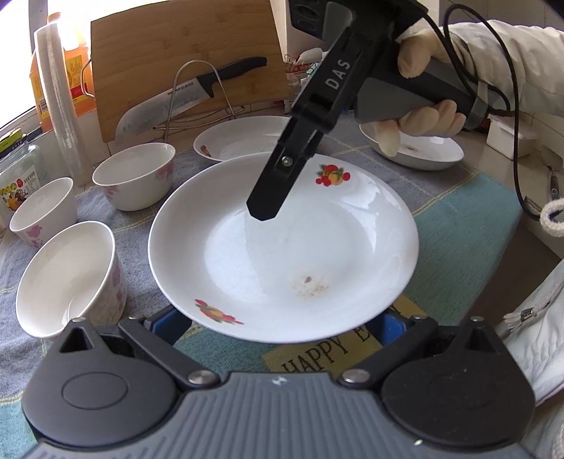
> Which one is more distant from the lens: pixel x=426, y=249 or pixel x=143, y=86?
pixel x=143, y=86
> 0.6m — is the cutting board at x=176, y=35 closer than that to the camera? Write 1 for yes and 0 for no.
1
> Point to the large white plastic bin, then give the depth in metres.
No large white plastic bin in this image
